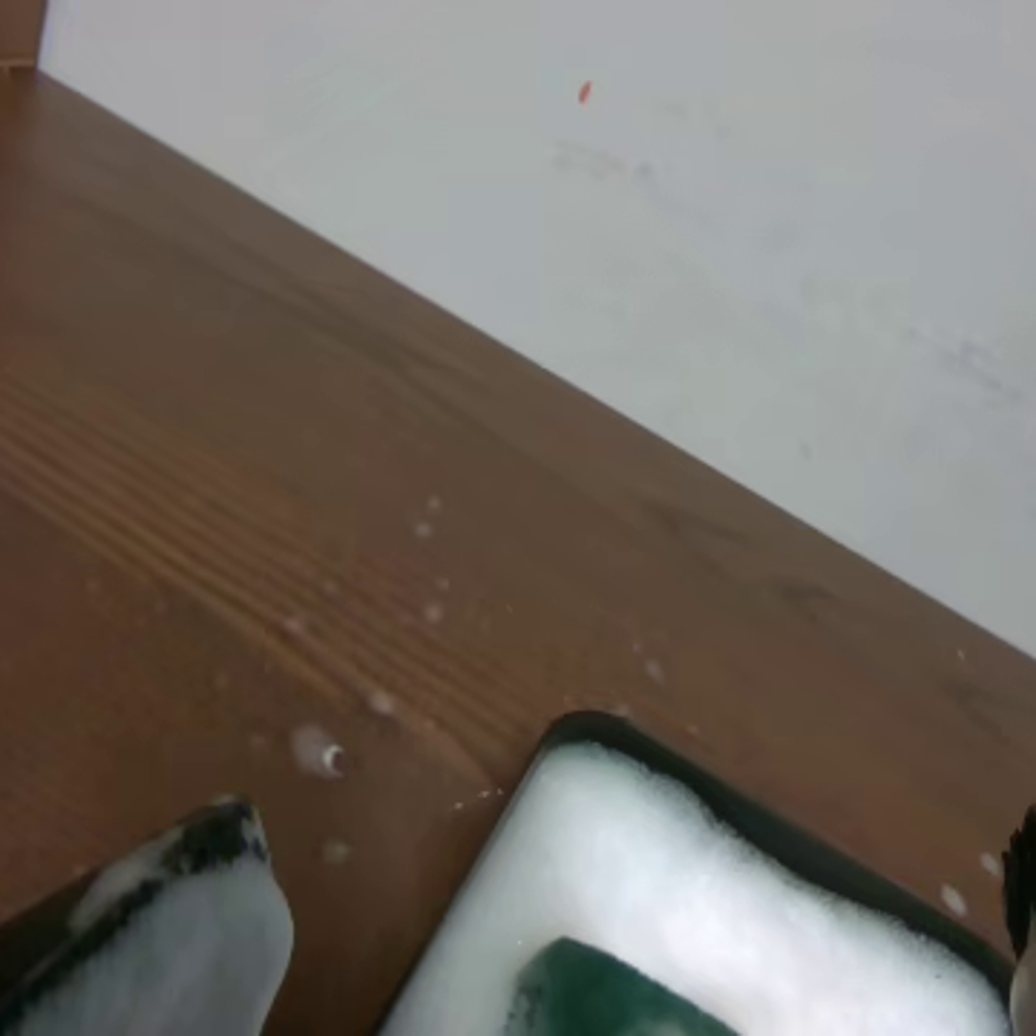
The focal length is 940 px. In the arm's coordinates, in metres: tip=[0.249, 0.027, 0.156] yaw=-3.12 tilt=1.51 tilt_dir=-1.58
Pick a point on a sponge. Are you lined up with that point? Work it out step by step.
Sponge: at (605, 994)
Going straight down, the gripper lands: below the image
Offset right in the image ≈ 0.063 m
Offset up in the image ≈ 0.080 m
Image right, in the arm's axes = (cos(yaw), sin(yaw)) = (cos(-3.12), sin(-3.12)) = (-1.000, -0.022)
Image up, in the arm's axes = (-sin(yaw), cos(yaw)) = (0.022, -1.000)
Move = offset right * image right + offset up * image up = 0.063 * (-1.000, -0.022) + 0.080 * (0.022, -1.000) = (-0.061, -0.081) m
New position = tip + move = (0.249, 0.027) + (-0.061, -0.081) = (0.188, -0.054) m
Distance to move = sqrt((-0.061)^2 + (-0.081)^2) = 0.101 m
Lined up (within 0.02 m)? 0.101 >= 0.02, so no
